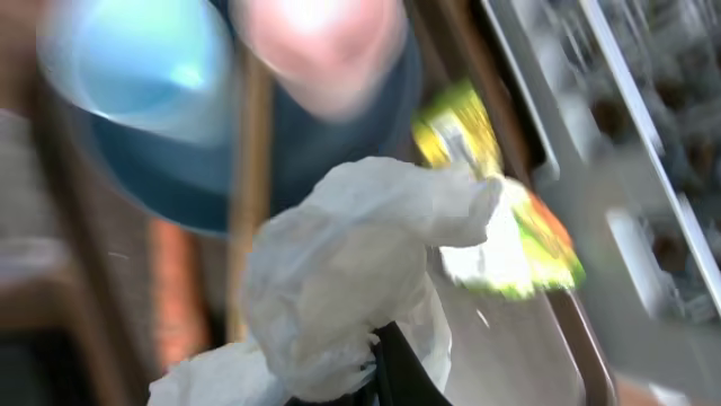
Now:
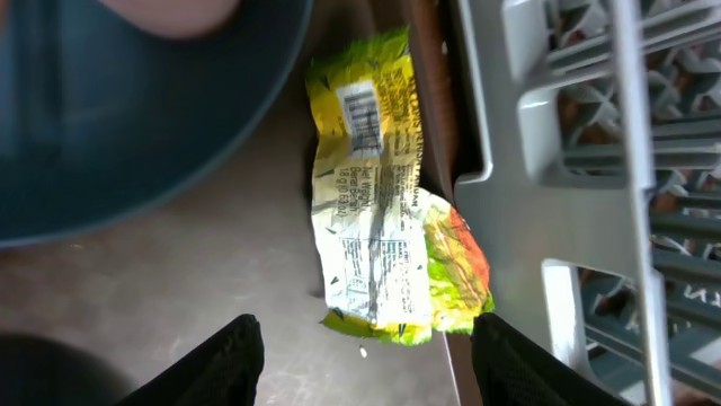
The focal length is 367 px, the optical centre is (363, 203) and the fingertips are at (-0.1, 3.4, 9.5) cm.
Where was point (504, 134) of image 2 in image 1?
[556, 133]
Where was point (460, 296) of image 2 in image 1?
[548, 254]
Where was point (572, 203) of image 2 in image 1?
[615, 167]
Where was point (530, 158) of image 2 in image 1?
[578, 145]
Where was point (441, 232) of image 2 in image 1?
[527, 216]
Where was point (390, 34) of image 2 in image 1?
[460, 83]
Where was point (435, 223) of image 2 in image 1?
[521, 209]
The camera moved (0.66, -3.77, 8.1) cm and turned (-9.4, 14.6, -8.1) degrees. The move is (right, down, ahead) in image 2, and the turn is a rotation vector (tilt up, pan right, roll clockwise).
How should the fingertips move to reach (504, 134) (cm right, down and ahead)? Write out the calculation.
In image 1: (556, 133)
Lens distortion: small
Without the rotation = (556, 133) rotated by (9.4, -14.6, 8.1) degrees = (465, 99)
Parallax in x = 465 - 504 = -39 px
Pixels from centre = 465 - 363 = 102 px
Depth = (focal length · move right - pixels from centre · move ahead) / parallax = (367 · 0.66 - 102 · 8.1) / (-39) = (242.22 - 826.2) / (-39) = -583.98 / (-39) = 15.0 cm
Right of the camera = (x - centre x) · depth / focal length = (504 - 363) · 15.0 / 367 = 5.8 cm
Down from the camera = (y - centre y) · depth / focal length = (134 - 203) · 15.0 / 367 = -2.8 cm
From the fingertips = (right, down, depth) - fingertips = (5.8, -2.8, 15.0) - (-0.1, 3.4, 9.5) = (5.9, -6.2, 5.5) cm
Would the fingertips close on that exact spot? no
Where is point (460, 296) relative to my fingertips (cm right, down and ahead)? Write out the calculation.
In image 1: (548, 254)
Lens distortion: small
Without the rotation = (548, 254) rotated by (9.4, -14.6, 8.1) degrees = (437, 208)
Parallax in y = 208 - 296 = -88 px
Pixels from centre = 208 - 203 = 5 px
Depth = (focal length · move down - pixels from centre · move ahead) / parallax = (367 · (-3.77) - 5 · 8.1) / (-88) = (-1383.59 - 40.5) / (-88) = -1424.09 / (-88) = 16.2 cm
Right of the camera = (x - centre x) · depth / focal length = (460 - 363) · 16.2 / 367 = 4.3 cm
Down from the camera = (y - centre y) · depth / focal length = (296 - 203) · 16.2 / 367 = 4.1 cm
From the fingertips = (right, down, depth) - fingertips = (4.3, 4.1, 16.2) - (-0.1, 3.4, 9.5) = (4.4, 0.7, 6.7) cm
Would the fingertips close on that exact spot? no
